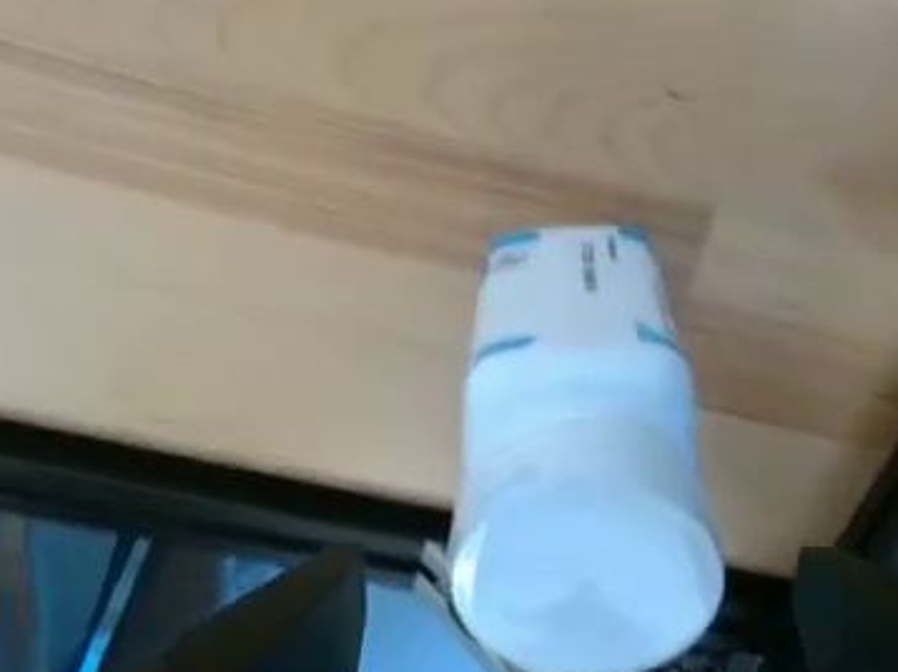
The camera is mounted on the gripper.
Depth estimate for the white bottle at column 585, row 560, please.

112mm

